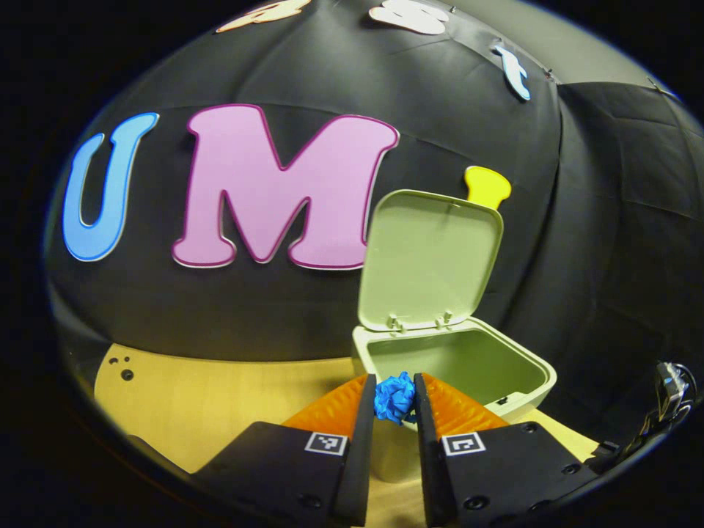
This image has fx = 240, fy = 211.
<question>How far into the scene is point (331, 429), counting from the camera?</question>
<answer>Roughly 2.9in.</answer>
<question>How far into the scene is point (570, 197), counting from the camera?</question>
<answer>Roughly 22.6in.</answer>
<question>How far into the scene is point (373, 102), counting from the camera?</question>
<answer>Roughly 13.3in.</answer>
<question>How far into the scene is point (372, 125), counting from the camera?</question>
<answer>Roughly 14.0in.</answer>
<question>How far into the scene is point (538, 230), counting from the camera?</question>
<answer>Roughly 24.1in.</answer>
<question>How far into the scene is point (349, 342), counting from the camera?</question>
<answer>Roughly 20.6in.</answer>
